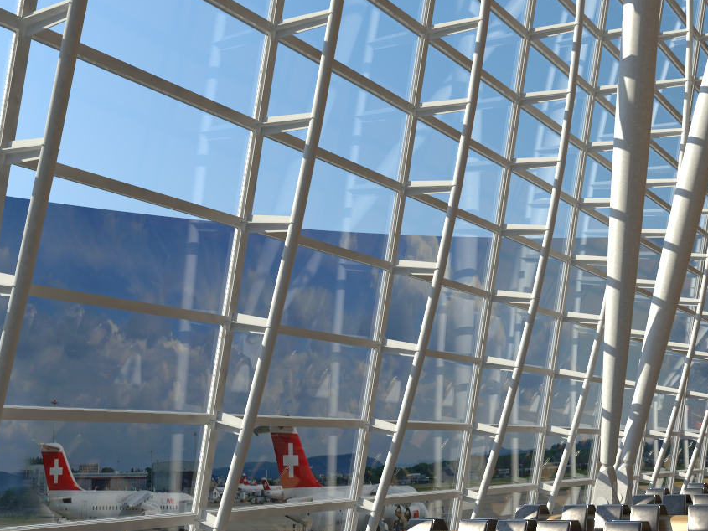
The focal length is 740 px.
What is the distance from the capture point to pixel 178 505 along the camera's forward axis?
7902 millimetres

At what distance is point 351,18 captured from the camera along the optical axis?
9680 millimetres

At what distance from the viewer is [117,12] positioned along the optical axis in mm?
7251

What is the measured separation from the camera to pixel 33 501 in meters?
6.70

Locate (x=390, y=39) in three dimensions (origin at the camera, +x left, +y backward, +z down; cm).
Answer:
(-49, -1026, -303)

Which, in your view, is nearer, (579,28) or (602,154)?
(579,28)

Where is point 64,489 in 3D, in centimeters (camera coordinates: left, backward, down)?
(277, -692, 215)

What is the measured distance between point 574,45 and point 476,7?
176cm

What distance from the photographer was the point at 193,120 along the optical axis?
26.0 feet

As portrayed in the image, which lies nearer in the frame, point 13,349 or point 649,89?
point 13,349

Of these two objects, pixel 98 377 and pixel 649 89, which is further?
pixel 649 89

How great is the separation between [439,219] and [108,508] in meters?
6.35

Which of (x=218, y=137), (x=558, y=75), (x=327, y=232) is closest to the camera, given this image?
(x=218, y=137)

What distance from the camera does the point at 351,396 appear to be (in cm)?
996

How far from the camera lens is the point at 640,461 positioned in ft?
59.0

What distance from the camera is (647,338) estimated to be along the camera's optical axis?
14.0 metres

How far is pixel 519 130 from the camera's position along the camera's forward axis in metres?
12.9

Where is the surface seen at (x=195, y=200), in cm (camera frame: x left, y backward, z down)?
(169, -797, -69)

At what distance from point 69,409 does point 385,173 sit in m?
5.33

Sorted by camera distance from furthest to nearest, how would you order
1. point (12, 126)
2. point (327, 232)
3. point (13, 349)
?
point (327, 232), point (12, 126), point (13, 349)

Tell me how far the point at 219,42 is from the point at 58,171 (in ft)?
7.90

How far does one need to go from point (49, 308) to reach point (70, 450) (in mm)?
1385

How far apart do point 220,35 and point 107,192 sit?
7.25 feet
